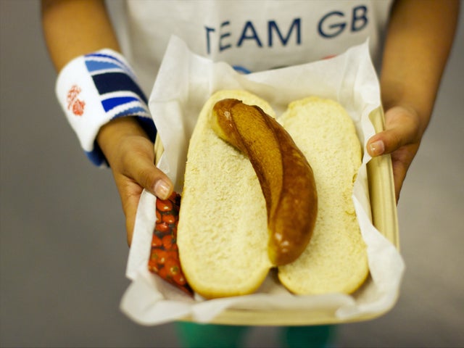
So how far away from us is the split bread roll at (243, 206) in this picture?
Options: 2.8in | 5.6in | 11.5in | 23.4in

23.4in

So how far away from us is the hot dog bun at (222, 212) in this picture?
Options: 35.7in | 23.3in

23.3in

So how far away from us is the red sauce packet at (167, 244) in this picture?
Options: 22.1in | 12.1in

22.1in

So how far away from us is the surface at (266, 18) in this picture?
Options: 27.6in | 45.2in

27.6in

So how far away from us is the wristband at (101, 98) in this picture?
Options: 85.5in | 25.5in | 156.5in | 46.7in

25.5in

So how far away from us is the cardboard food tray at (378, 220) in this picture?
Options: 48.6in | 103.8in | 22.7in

22.7in

